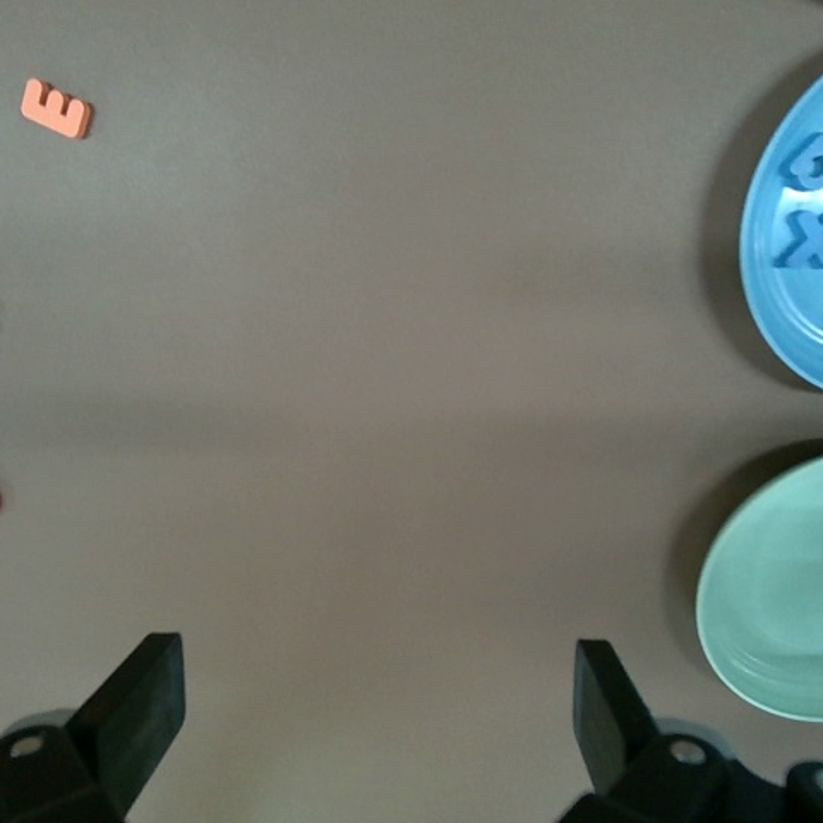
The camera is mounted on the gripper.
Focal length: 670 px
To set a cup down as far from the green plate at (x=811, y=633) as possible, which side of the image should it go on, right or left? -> left
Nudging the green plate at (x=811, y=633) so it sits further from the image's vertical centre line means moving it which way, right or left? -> right
